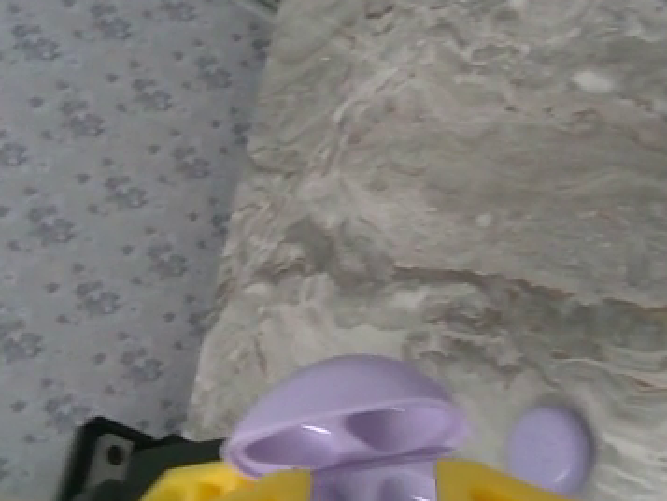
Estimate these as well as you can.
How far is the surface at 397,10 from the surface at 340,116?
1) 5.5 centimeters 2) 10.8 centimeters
2
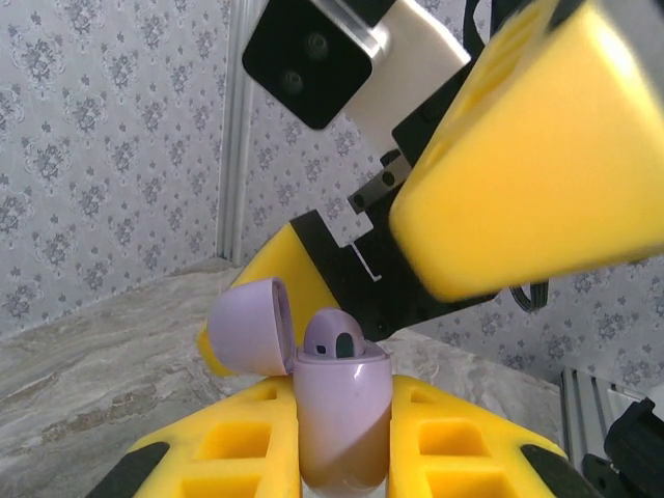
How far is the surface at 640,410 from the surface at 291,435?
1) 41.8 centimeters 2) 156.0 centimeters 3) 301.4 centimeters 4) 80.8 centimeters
1
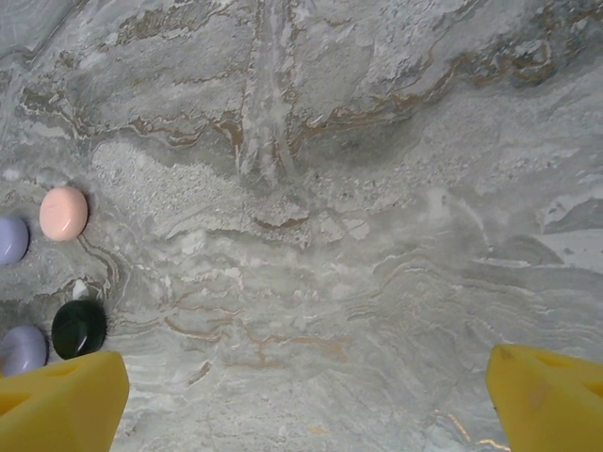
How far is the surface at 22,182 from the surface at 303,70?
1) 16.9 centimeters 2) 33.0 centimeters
2
